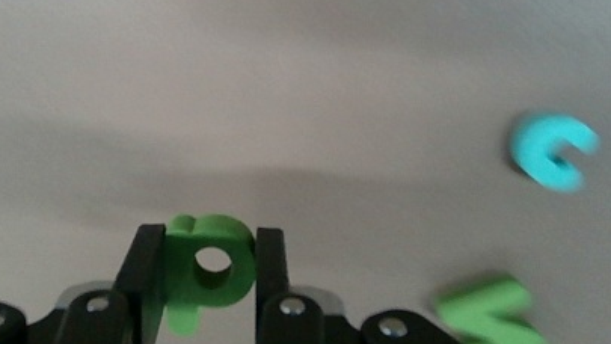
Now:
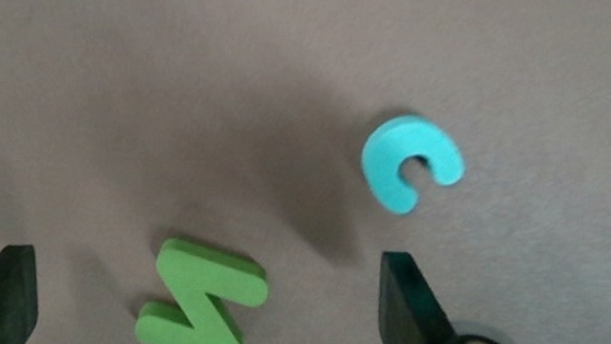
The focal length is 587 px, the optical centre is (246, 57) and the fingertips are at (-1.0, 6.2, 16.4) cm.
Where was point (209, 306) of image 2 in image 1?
[497, 321]
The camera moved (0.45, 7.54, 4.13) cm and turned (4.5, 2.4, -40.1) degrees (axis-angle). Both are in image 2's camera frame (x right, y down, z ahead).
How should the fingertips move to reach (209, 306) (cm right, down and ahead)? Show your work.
Same point in image 1: (497, 321)
Lens distortion: small
Without the rotation = (497, 321) rotated by (-4.5, -2.4, 40.1) degrees = (230, 470)
Parallax in y = 470 - 306 = 164 px
Pixels from centre = 470 - 57 = 413 px
Depth = (focal length × move down - pixels from centre × move ahead) / parallax = (587 × 7.54 - 413 × 4.13) / 164 = (4425.98 - 1705.69) / 164 = 2720.29 / 164 = 16.6 cm
Right of the camera = (x - centre x) × depth / focal length = (209 - 246) × 16.6 / 587 = -1.0 cm
Down from the camera = (y - centre y) × depth / focal length = (306 - 57) × 16.6 / 587 = 7.0 cm
From the fingertips = (right, down, depth) - fingertips = (-1.0, 7.0, 16.6) - (-1.0, 6.2, 16.4) = (0.0, 0.8, 0.2) cm
Between the fingers? yes
